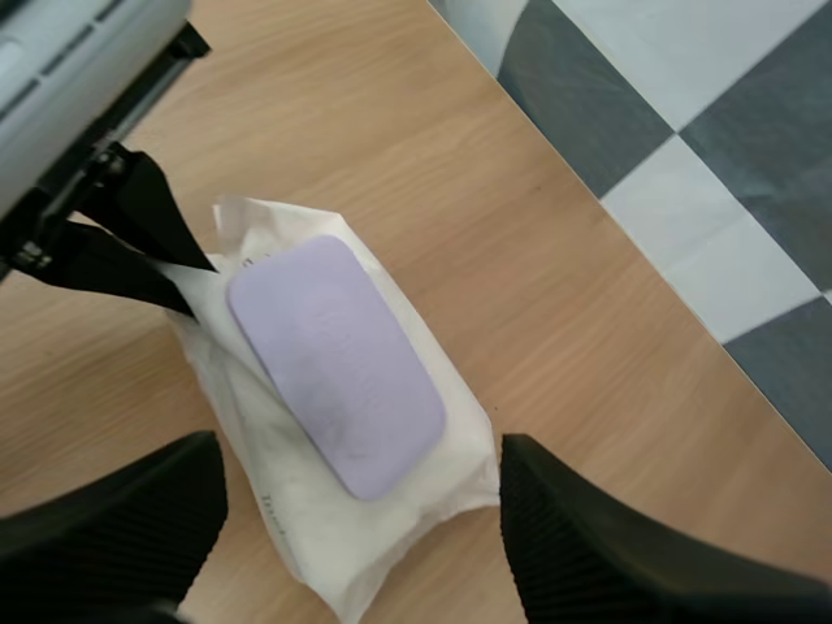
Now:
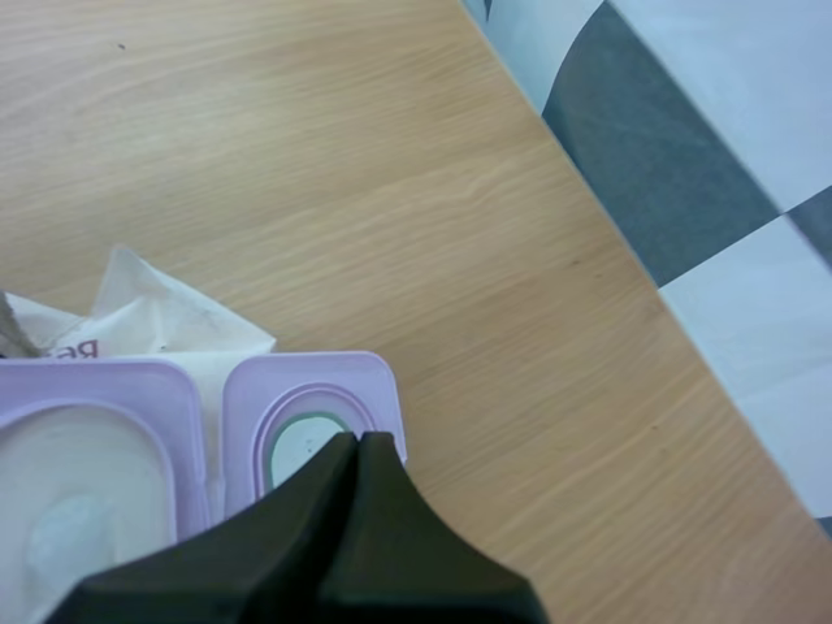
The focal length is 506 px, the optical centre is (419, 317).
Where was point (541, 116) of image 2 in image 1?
[496, 80]
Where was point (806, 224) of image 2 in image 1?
[691, 139]
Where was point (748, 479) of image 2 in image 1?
[674, 323]
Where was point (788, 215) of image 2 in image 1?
[680, 134]
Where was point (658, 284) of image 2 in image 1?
[598, 196]
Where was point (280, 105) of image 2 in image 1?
[304, 93]
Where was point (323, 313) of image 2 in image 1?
[369, 241]
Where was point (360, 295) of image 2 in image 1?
[392, 226]
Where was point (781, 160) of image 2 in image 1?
[670, 95]
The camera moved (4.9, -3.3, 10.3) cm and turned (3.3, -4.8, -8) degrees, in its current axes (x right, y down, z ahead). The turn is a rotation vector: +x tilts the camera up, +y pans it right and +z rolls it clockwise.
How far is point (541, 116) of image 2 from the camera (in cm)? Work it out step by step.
In image 1: (496, 80)
Lens distortion: small
Corrected for the turn = (496, 80) rotated by (-3.3, 4.8, 8) degrees = (568, 126)
Disparity in x = 568 - 541 = 27 px
Pixels from centre = 568 - 419 = 149 px
Depth = (focal length * move right - pixels from centre * move ahead) / disparity = (506 * 4.9 - 149 * 10.3) / 27 = (2479.4 - 1534.7) / 27 = 944.7 / 27 = 35.0 cm
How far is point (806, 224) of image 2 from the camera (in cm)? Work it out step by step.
In image 1: (691, 139)
Lens distortion: small
Corrected for the turn = (691, 139) rotated by (-3.3, 4.8, 8) degrees = (764, 206)
Disparity in x = 764 - 806 = -42 px
Pixels from centre = 764 - 419 = 345 px
Depth = (focal length * move right - pixels from centre * move ahead) / disparity = (506 * 4.9 - 345 * 10.3) / (-42) = (2479.4 - 3553.5) / (-42) = -1074.1 / (-42) = 25.6 cm
